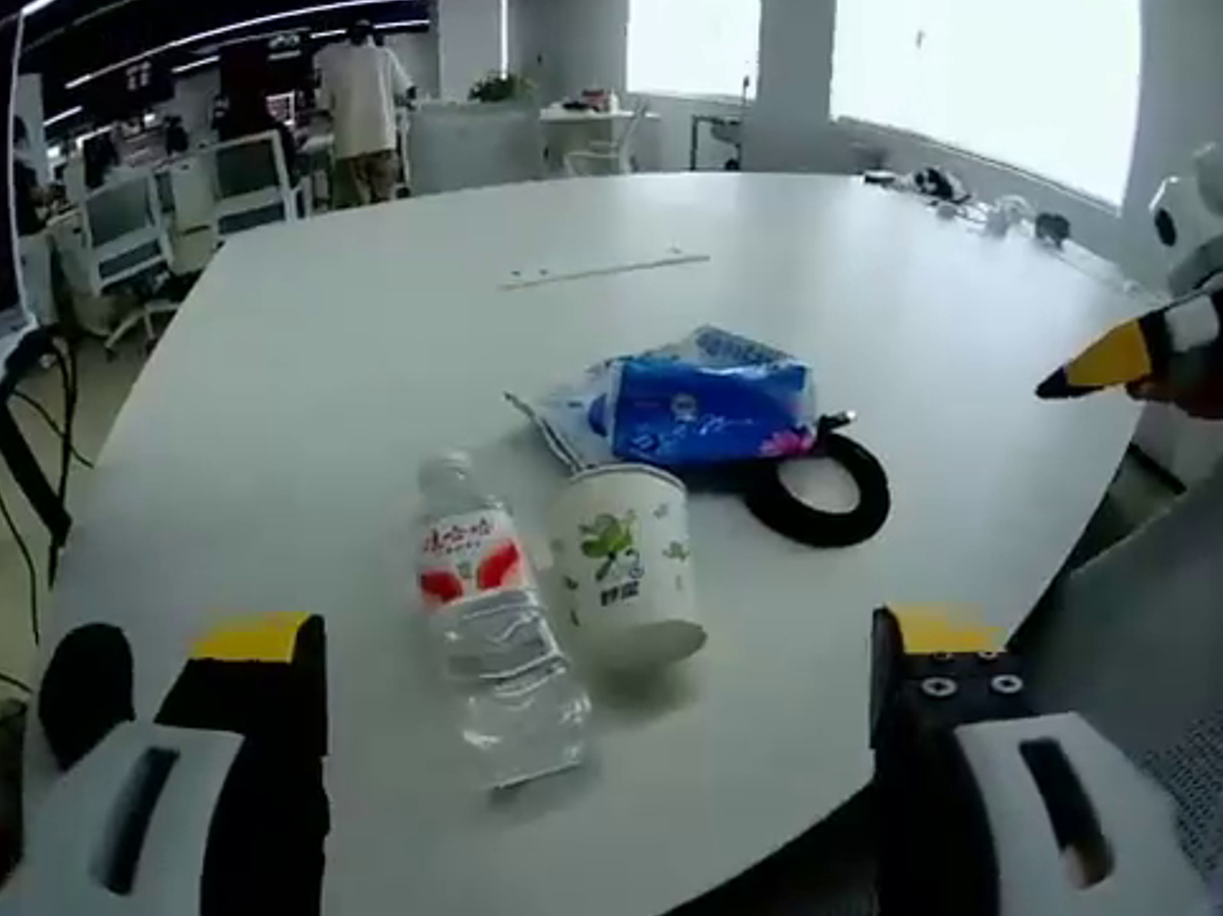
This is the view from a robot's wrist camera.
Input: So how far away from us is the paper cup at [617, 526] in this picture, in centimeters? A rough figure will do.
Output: 23 cm
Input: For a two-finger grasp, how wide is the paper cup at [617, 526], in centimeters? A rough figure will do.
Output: 6 cm
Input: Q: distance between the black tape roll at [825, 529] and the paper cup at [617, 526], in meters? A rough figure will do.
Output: 0.14 m
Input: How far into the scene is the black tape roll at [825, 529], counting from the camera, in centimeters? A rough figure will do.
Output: 29 cm
